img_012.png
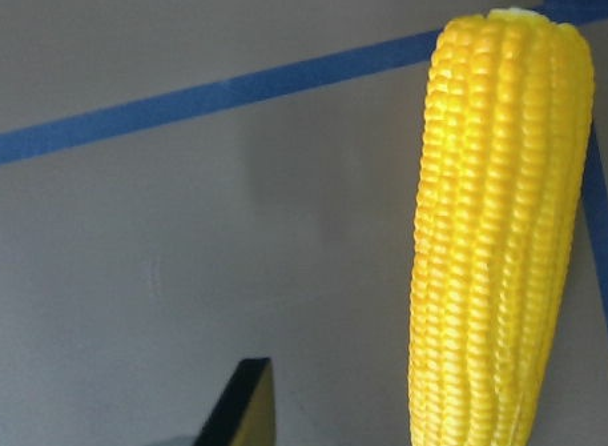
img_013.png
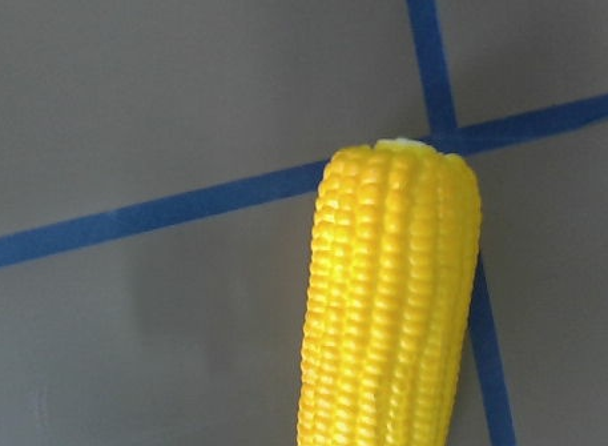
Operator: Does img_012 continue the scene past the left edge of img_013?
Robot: yes
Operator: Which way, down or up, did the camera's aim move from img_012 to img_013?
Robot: up
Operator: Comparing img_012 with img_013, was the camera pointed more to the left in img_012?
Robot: yes
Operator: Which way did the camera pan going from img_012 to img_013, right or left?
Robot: right
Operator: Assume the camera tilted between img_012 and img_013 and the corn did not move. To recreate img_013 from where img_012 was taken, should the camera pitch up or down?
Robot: up
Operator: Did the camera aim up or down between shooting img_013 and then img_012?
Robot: down
